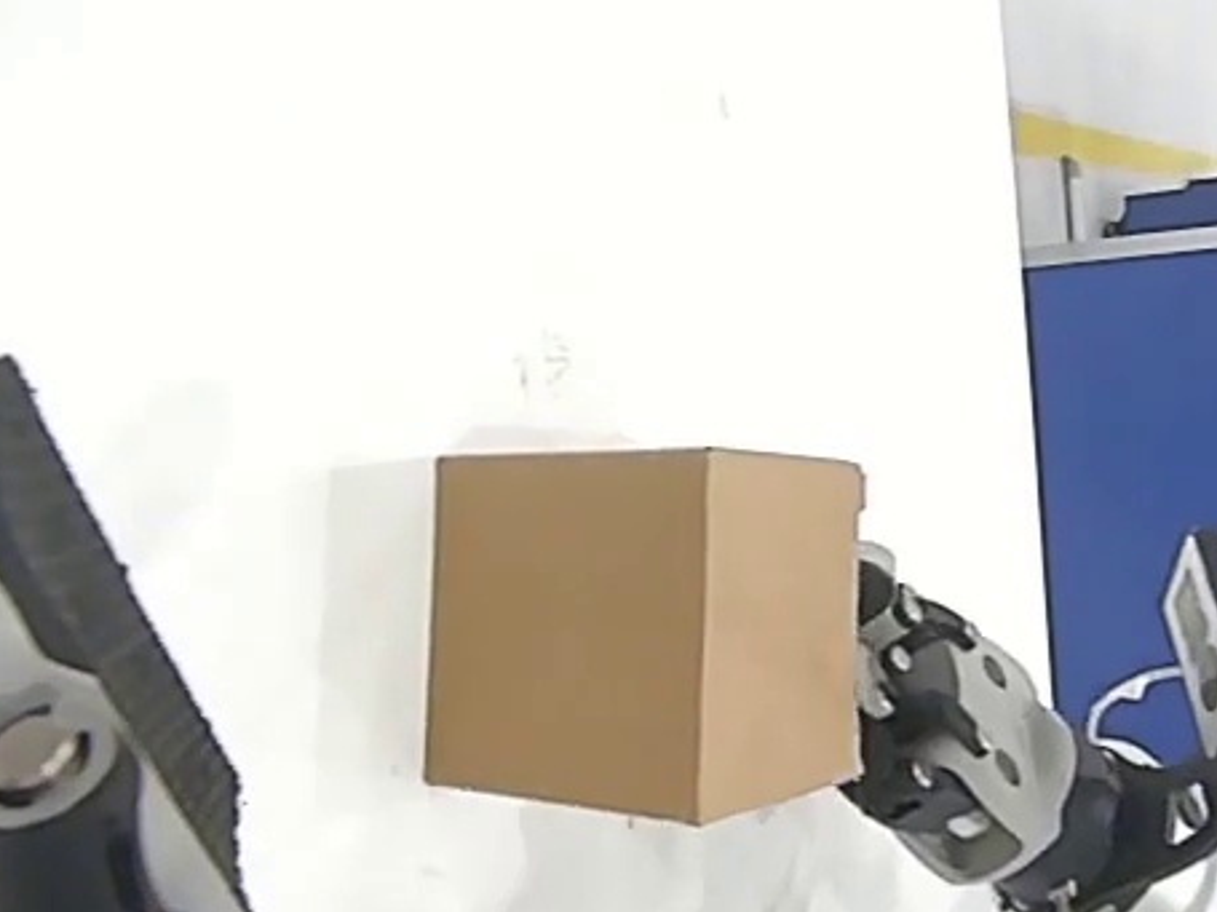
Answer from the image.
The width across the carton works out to 4.1 in.
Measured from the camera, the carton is 11.2 in away.
